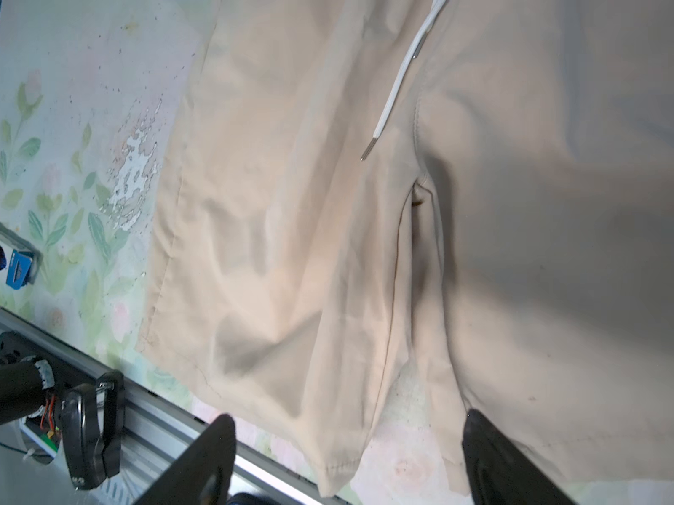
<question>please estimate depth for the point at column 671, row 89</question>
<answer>around 17.8 cm</answer>
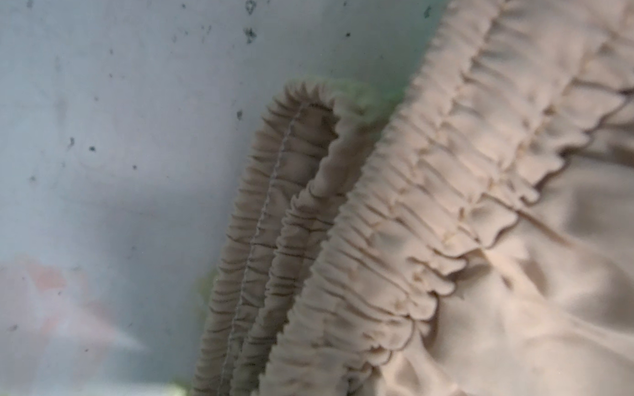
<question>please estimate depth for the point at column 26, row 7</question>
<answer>around 6.7 cm</answer>
